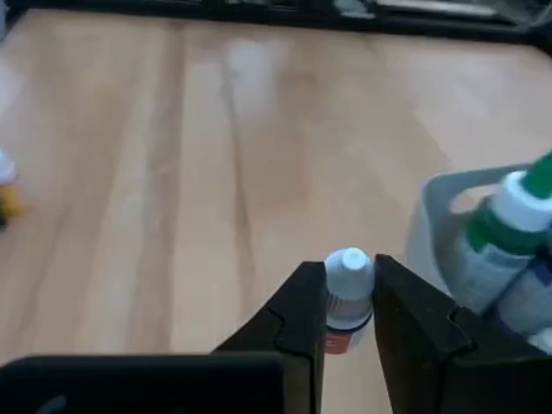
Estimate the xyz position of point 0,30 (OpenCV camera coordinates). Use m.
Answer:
(-0.284, -0.183, 0.439)

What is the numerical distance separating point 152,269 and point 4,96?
0.774 ft

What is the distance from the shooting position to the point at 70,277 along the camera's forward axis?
23.9 centimetres

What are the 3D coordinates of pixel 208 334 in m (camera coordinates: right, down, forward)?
(-0.035, 0.068, 0.221)

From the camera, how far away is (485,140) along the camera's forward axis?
0.39m

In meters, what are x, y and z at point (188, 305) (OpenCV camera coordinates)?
(-0.048, 0.055, 0.233)

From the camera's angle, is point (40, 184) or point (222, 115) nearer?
point (40, 184)

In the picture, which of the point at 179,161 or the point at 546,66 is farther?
the point at 546,66

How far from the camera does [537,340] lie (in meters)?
0.19

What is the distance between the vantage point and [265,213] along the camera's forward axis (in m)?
0.29

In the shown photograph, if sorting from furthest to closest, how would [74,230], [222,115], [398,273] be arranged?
[222,115], [74,230], [398,273]

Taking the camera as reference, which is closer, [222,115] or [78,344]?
[78,344]

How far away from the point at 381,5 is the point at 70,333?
597mm

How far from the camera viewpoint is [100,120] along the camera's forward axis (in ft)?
1.15

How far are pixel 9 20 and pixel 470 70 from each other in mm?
549

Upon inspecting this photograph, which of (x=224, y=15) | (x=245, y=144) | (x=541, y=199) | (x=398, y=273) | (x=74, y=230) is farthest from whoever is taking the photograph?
(x=224, y=15)

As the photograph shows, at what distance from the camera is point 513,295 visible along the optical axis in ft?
0.66

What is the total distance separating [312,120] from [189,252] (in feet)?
0.62

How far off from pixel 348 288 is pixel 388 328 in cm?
2.0

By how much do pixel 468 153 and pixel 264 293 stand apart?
0.25 metres

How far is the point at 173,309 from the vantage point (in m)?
0.23

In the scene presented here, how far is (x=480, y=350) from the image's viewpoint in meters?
0.06

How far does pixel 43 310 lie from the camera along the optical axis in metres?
0.22
